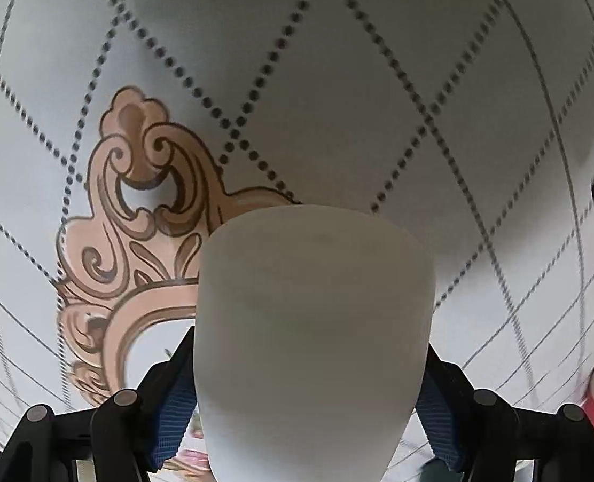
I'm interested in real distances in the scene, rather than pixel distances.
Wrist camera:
**Distance, the spot at pixel 565,247 to the spot at pixel 282,401?**
155mm

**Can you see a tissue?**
no

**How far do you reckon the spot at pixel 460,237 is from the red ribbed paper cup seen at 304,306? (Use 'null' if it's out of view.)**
null

**Give a pixel on a plain white cup, and its distance along the optical axis in mm. (Use 'null' if it's out of view.)**
311,363, 79mm

